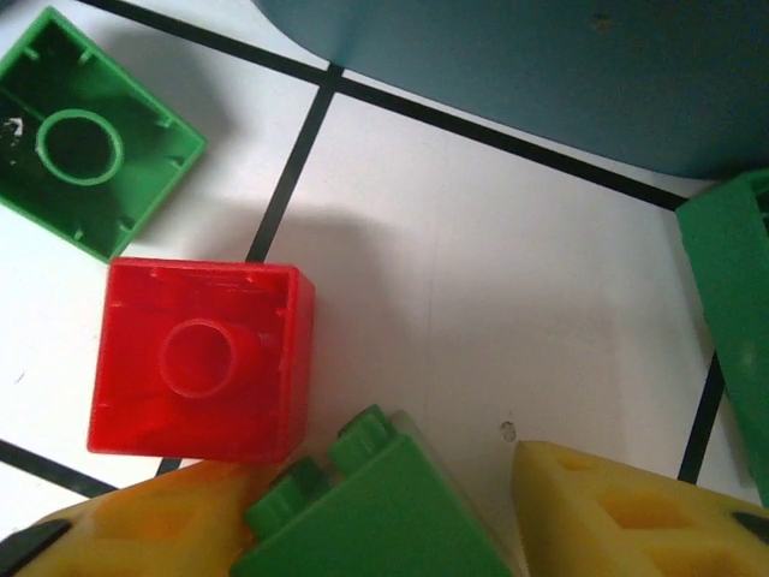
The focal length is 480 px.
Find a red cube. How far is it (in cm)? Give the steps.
Location: (204, 367)
Endpoints: (195, 457), (208, 262)
Size in pixels = √((208 - 195)² + (457 - 262)²) = 195 px
Actual size ≈ 3.2 cm
Distance = focal length × actual size / size in pixels = 480 × 3.2 / 195 = 7.9 cm
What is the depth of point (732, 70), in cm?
6.3
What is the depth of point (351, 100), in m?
0.107
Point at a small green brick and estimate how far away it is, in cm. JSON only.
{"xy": [725, 222], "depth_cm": 8.6}
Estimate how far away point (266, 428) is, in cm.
8.3
